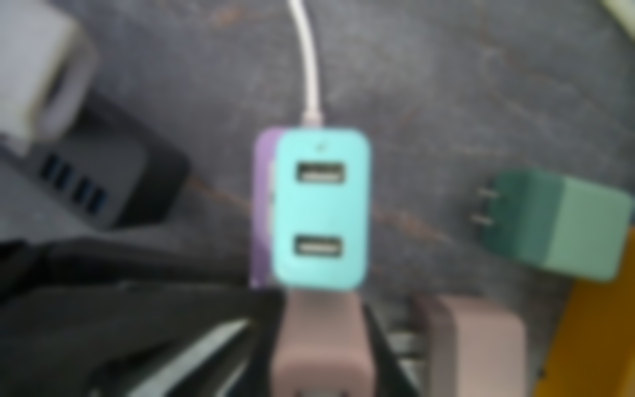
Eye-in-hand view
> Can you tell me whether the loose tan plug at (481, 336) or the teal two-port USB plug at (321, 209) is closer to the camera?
teal two-port USB plug
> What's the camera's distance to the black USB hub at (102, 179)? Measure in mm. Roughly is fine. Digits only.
112
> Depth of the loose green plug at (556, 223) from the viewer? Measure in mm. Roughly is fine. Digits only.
98
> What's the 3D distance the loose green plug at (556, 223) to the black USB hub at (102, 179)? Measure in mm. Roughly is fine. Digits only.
215
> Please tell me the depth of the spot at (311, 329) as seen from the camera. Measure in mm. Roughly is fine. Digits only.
62
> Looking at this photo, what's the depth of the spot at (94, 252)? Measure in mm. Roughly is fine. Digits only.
85
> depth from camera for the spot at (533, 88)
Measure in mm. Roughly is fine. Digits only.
125
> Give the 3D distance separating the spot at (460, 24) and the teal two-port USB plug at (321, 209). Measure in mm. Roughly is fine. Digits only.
142
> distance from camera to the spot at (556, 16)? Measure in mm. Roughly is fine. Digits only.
124
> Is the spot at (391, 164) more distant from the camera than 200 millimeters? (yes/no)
no
